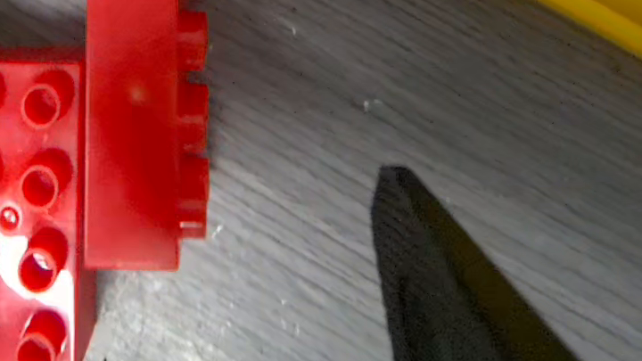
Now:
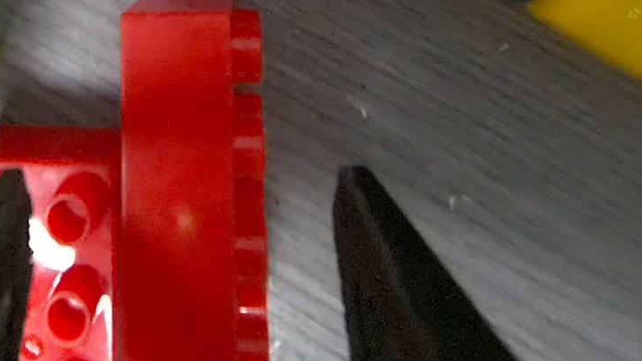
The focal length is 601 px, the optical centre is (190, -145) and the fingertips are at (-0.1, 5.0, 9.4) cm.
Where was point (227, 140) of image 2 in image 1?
[174, 30]
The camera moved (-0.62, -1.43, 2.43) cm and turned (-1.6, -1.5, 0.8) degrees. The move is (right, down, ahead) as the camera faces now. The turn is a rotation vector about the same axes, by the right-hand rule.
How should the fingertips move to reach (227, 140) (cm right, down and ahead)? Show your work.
In image 1: (174, 30)
Lens distortion: small
With the camera's turn undone = (174, 30) rotated by (1.6, 1.5, -0.8) degrees = (192, 12)
Shift in y = 12 - 140 = -128 px
Pixels from centre = 12 - (-145) = 157 px
Depth = (focal length * move down - pixels from centre * move ahead) / shift = (601 * (-1.43) - 157 * 2.43) / (-128) = (-859.43 - 381.51) / (-128) = -1240.94 / (-128) = 9.7 cm
Right of the camera ~ 0.6 cm
Down from the camera ~ 4.3 cm
From the fingertips = (right, down, depth) - fingertips = (0.6, 4.3, 9.7) - (-0.1, 5.0, 9.4) = (0.7, -0.7, 0.3) cm
Between the fingers? maybe
